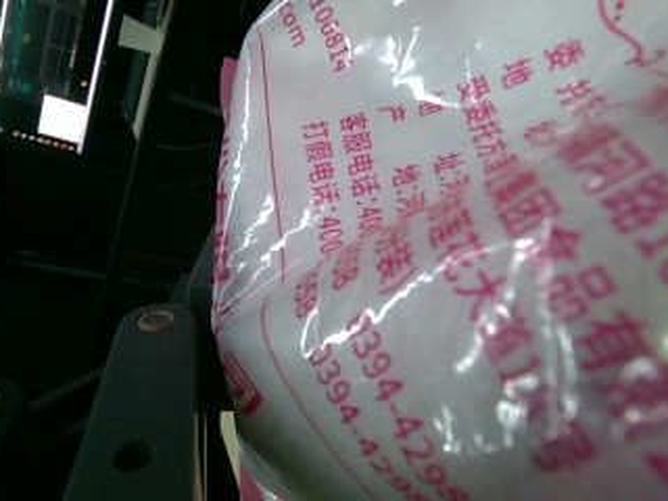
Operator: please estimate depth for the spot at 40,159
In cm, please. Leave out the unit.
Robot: 153
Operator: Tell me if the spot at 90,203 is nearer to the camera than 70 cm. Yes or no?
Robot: No
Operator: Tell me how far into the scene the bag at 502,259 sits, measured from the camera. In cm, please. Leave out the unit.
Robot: 6
